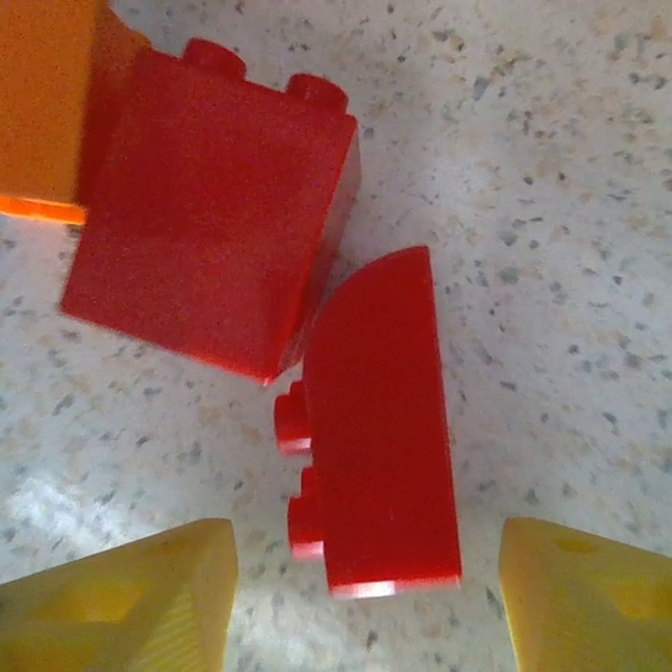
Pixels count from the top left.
At which pixel can you see an orange lego, and how far away, in centimetres?

(0, 98), 7.4 centimetres

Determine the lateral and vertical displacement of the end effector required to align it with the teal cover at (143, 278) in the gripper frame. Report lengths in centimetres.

Not in view

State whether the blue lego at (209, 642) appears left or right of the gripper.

No blue lego visible

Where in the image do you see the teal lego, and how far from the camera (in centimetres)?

No teal lego in view

Where in the image do you see the red curved lego, and how far from the camera (in centimetres)?

(378, 422), 7.4 centimetres

